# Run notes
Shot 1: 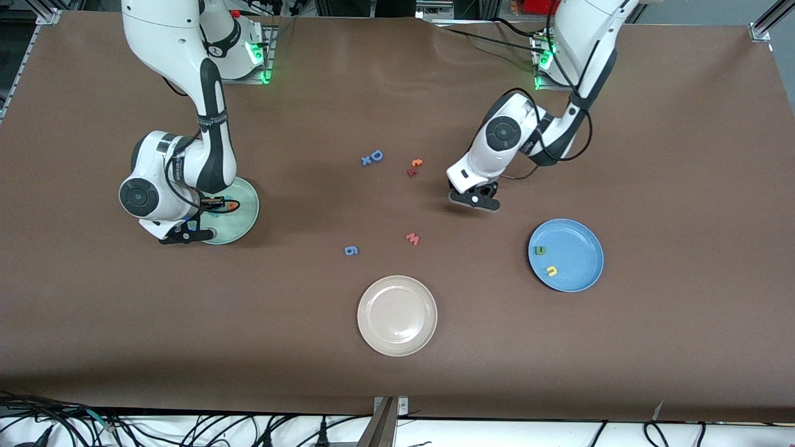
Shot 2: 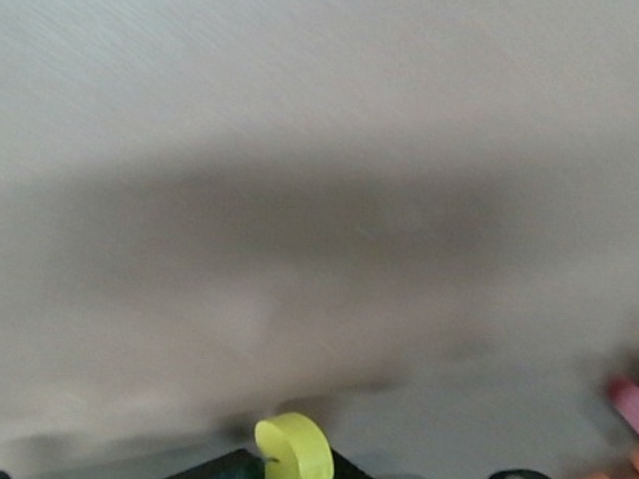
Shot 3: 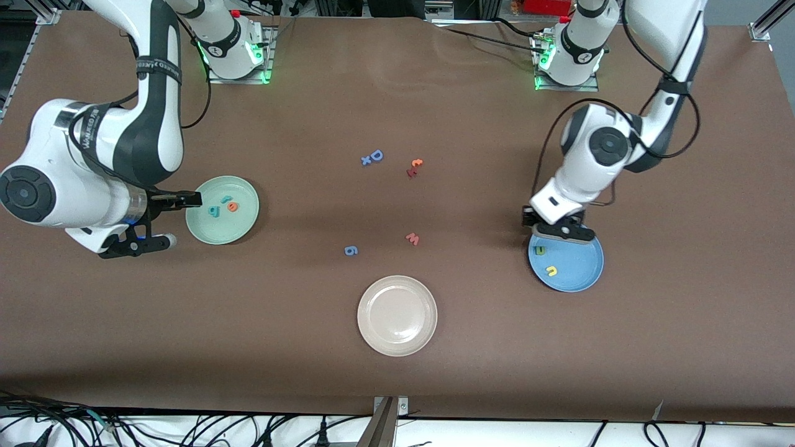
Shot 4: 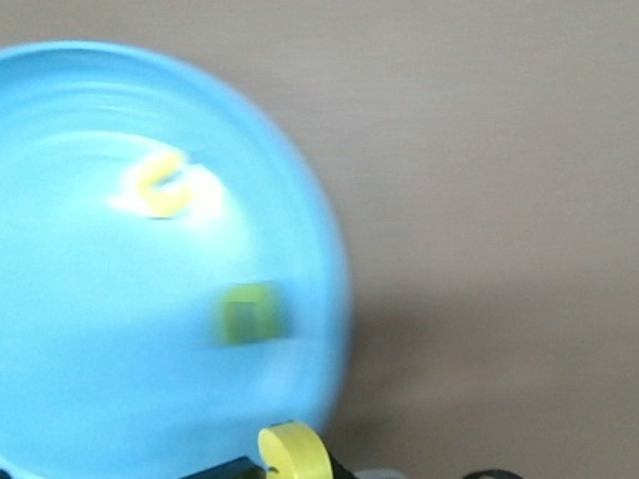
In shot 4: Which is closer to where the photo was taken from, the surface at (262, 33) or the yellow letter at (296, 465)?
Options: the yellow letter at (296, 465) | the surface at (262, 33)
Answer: the yellow letter at (296, 465)
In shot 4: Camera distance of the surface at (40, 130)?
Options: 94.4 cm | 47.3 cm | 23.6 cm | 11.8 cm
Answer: 23.6 cm
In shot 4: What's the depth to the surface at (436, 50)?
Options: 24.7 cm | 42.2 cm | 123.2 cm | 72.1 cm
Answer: 24.7 cm
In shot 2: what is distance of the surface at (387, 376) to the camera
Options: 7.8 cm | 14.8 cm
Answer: 14.8 cm
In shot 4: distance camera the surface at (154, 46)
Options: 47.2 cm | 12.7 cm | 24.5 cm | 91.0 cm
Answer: 24.5 cm
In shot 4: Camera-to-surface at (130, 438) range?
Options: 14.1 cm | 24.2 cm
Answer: 24.2 cm
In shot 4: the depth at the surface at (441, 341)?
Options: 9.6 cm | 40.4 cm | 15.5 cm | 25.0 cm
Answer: 25.0 cm
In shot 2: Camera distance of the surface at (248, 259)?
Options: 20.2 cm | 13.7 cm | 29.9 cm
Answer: 13.7 cm
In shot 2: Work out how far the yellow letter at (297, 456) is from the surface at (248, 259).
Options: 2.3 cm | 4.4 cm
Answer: 4.4 cm
